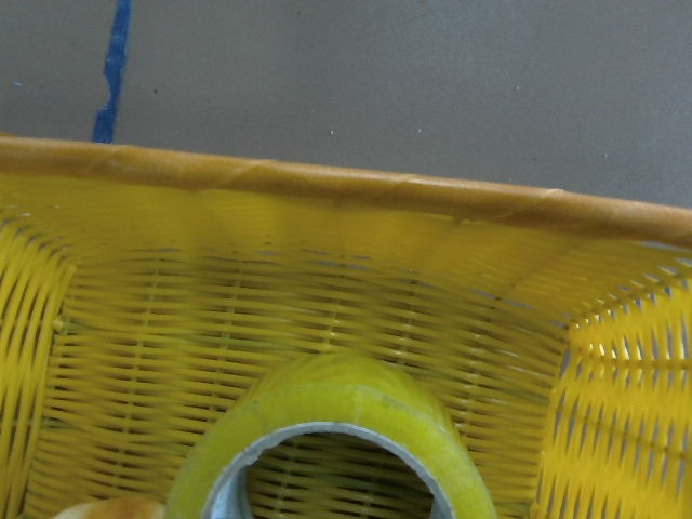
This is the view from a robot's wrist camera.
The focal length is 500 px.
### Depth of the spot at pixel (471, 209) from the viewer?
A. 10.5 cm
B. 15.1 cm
B.

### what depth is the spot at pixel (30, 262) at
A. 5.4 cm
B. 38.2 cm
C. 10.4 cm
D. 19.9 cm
D.

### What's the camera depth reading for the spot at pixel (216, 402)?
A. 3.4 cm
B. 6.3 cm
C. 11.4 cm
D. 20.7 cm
D.

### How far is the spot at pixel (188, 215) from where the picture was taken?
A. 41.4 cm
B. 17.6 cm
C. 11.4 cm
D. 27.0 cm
B.

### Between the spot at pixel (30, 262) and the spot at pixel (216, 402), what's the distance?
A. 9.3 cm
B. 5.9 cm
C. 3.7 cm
A.

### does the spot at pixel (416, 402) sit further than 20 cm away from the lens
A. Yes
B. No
B.

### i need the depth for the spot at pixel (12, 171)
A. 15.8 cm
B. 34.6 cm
A.

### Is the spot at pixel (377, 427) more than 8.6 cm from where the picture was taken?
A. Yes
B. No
A.

